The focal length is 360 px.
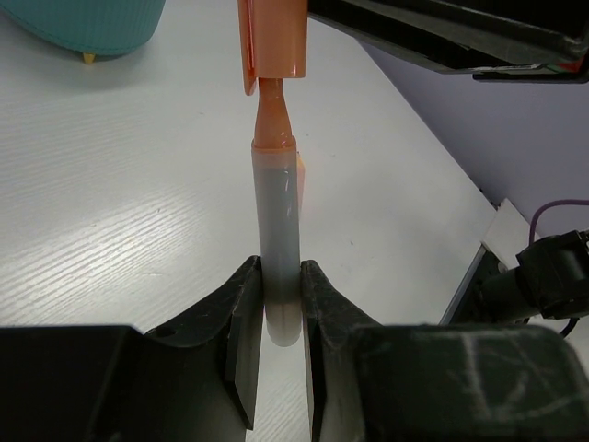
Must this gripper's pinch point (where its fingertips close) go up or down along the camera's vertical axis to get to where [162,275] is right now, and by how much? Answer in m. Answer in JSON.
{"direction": "down", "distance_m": 0.022}

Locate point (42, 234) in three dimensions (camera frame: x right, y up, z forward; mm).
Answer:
(-175, -6, 246)

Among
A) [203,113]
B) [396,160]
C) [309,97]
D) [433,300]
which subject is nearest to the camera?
[203,113]

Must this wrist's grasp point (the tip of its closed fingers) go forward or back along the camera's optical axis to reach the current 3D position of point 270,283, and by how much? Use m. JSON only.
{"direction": "back", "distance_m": 0.036}

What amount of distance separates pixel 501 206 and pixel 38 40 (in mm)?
716

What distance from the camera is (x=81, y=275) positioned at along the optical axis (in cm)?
24.7

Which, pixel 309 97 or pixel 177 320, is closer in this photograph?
pixel 177 320

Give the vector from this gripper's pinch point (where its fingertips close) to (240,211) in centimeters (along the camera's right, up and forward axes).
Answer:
(-4.8, 3.0, 19.7)

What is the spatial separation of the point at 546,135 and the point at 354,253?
0.454 meters

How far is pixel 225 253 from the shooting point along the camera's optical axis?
31.6 cm

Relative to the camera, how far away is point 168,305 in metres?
0.269

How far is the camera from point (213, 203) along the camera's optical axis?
334mm

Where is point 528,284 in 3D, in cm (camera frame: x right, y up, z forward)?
(26.8, -6.7, 41.2)

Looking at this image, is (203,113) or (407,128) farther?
(407,128)

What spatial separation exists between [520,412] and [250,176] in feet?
1.172

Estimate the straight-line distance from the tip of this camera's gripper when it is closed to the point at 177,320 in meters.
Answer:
0.073

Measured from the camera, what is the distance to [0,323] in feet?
0.695

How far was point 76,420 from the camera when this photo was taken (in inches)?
1.16

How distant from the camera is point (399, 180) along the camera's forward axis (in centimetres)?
52.5

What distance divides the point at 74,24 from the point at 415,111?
0.555 m

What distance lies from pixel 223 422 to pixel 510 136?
72.8 centimetres

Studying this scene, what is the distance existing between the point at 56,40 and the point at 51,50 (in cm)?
2.4

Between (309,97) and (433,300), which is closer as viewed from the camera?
(433,300)

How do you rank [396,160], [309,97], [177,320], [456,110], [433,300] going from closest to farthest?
[177,320] < [433,300] < [309,97] < [396,160] < [456,110]

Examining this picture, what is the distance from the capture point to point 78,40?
0.305 m

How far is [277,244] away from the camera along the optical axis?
0.119 meters

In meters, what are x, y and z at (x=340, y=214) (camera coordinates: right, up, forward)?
(0.051, 0.014, 0.422)
